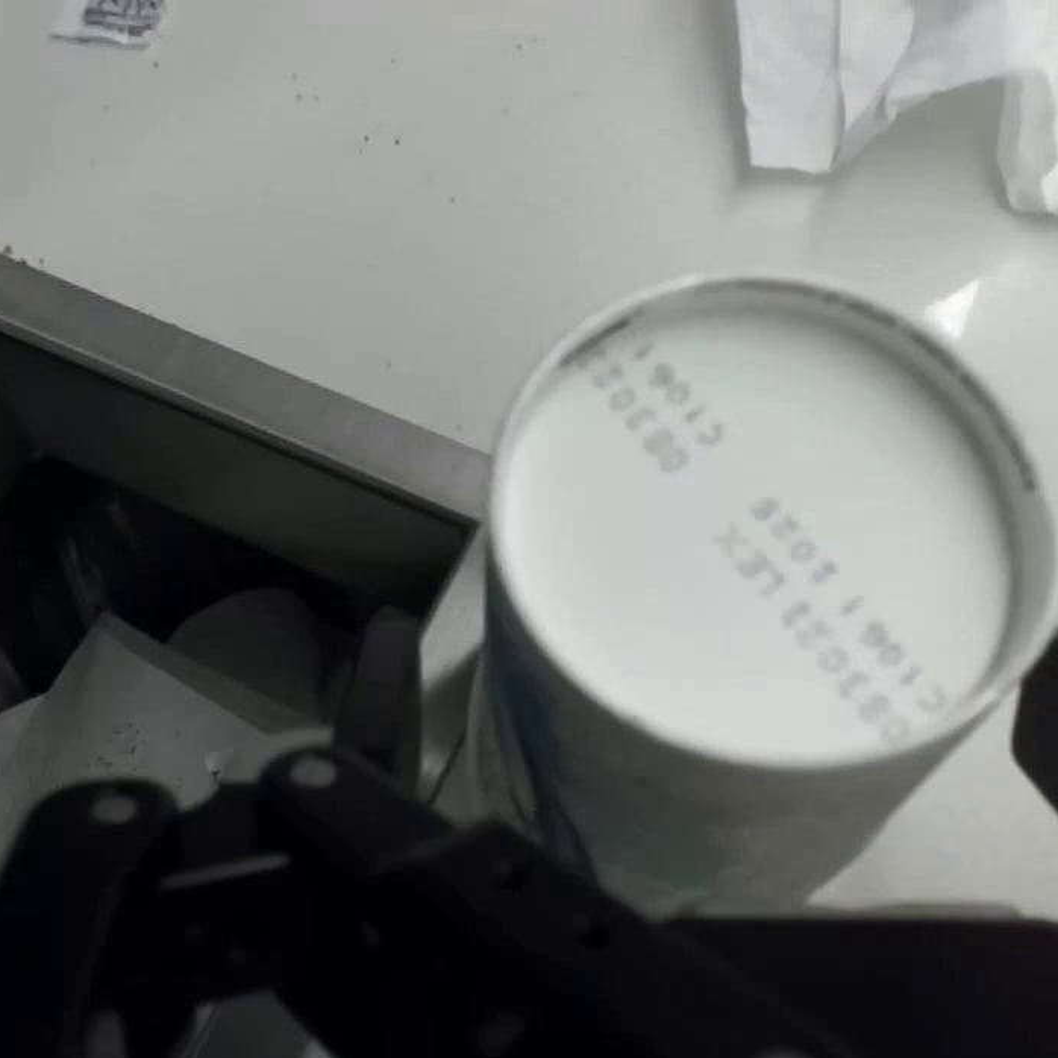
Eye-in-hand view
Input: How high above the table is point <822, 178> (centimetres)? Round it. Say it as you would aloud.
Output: zero centimetres
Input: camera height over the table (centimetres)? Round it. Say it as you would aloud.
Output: twenty-two centimetres
